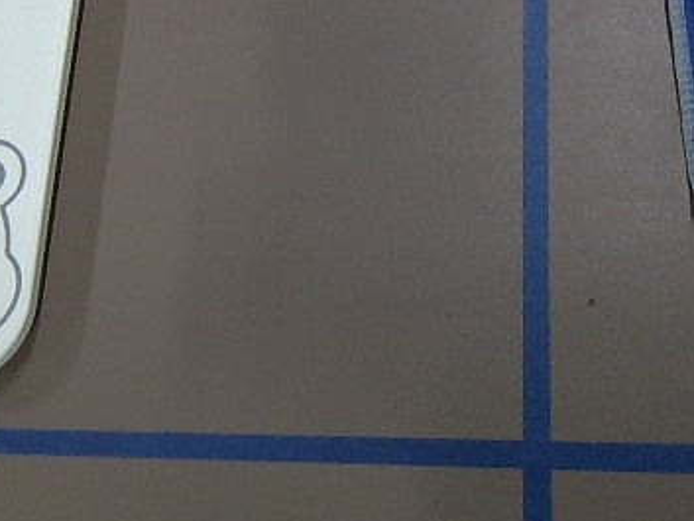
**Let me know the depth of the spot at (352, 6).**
395 mm

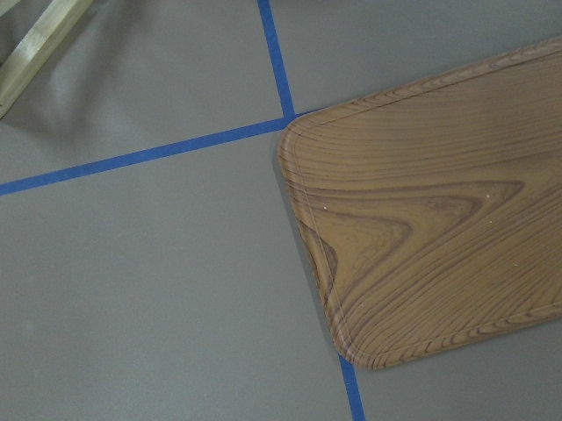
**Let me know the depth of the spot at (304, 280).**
346 mm

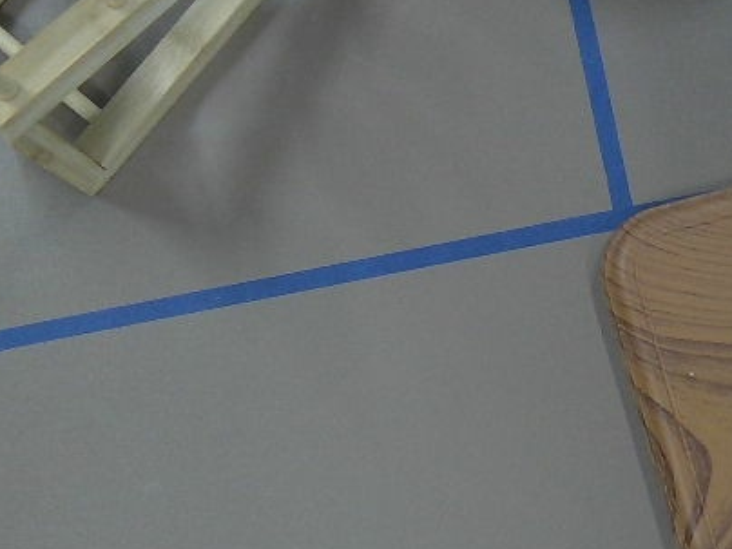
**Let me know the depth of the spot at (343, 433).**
407 mm

